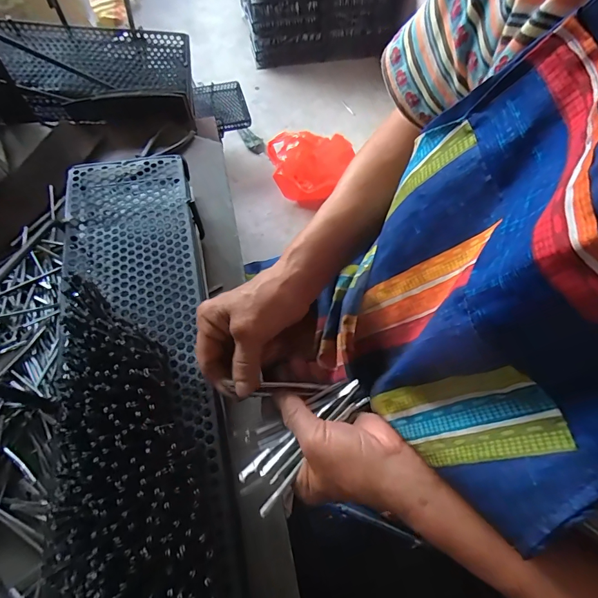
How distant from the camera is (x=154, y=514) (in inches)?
10.88

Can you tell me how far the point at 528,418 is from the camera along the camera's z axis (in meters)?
0.202

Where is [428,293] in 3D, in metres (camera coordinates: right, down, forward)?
(0.094, -0.005, 0.275)

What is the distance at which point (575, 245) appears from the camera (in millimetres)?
138

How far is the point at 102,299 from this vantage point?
1.283 ft

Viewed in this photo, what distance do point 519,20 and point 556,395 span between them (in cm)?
20.2

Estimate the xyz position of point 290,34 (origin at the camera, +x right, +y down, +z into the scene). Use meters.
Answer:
(-0.037, -1.127, 1.522)

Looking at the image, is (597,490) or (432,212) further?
(432,212)

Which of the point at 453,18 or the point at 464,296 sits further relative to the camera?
the point at 453,18

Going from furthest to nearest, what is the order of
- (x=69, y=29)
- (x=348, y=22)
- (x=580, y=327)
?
(x=348, y=22) > (x=69, y=29) > (x=580, y=327)

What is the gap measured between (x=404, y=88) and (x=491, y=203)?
15.3cm

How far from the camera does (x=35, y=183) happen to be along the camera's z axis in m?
0.553

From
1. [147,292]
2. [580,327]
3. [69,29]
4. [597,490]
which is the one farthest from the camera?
[69,29]

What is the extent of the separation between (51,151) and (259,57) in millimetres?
1313

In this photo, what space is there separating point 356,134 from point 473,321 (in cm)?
150.5

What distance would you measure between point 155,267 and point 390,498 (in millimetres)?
326

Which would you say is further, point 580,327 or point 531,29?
point 531,29

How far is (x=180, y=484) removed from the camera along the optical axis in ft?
0.945

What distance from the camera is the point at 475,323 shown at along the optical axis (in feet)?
0.614

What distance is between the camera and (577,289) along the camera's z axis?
0.147 metres

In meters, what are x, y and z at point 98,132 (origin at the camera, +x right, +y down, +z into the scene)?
(-0.345, -0.287, 0.617)

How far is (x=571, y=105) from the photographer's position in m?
0.175

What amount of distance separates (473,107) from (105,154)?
0.595 m
